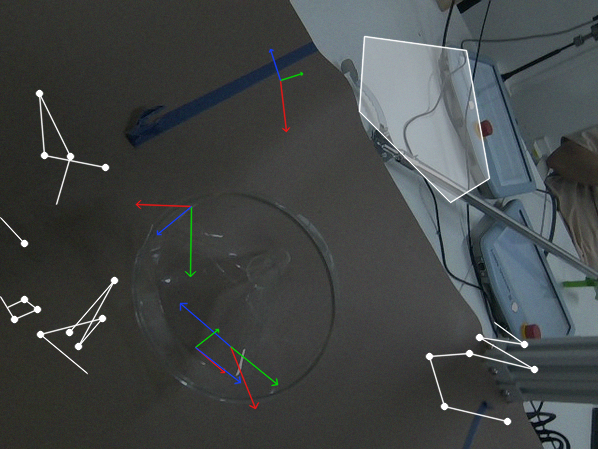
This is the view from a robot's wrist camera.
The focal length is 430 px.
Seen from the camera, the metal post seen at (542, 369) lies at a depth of 435 millimeters.
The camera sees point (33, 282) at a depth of 215 millimeters.
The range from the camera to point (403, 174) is 650 millimeters.
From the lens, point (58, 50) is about 251 millimeters away.
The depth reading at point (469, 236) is 740 millimeters.
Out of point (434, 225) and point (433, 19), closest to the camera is point (434, 225).
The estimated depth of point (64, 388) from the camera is 212 millimeters.
